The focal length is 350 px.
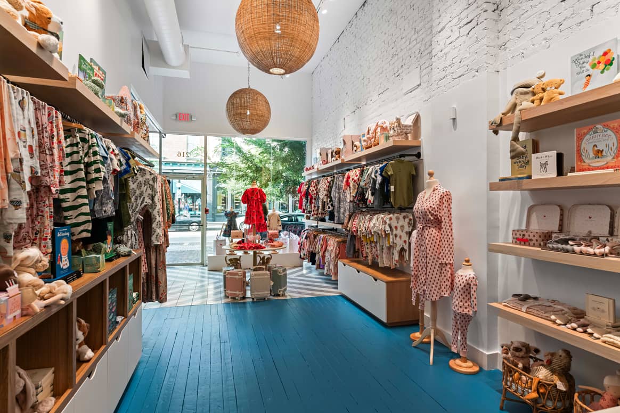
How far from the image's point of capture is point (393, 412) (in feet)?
8.12

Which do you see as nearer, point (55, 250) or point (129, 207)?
point (55, 250)

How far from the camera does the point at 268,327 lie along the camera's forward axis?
423 cm

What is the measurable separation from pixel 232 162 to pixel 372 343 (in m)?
6.07

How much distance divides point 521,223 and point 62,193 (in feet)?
10.6

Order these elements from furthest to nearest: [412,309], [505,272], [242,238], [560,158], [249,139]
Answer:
[249,139] → [242,238] → [412,309] → [505,272] → [560,158]

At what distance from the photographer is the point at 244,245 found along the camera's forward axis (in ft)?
18.1

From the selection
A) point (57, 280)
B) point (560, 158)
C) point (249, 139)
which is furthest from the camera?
point (249, 139)

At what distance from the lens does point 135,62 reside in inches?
208

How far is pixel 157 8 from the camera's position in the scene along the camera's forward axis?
4.73 m

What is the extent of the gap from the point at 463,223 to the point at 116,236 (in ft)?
10.4

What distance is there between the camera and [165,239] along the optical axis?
3.89 meters

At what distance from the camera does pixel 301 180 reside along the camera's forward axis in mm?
9203

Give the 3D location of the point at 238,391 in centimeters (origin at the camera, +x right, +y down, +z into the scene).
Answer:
(-57, 147, 276)

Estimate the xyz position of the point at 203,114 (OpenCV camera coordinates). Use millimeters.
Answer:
(-2529, -2176, 8242)

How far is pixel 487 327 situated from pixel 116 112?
3.65 m

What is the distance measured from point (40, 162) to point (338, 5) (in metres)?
5.84

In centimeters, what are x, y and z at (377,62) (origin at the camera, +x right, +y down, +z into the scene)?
(106, -228, 550)

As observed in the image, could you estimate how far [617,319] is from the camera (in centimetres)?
210

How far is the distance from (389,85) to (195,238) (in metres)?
5.67

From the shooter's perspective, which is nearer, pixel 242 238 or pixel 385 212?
pixel 385 212

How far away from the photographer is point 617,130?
195cm

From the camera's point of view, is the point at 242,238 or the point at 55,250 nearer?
the point at 55,250
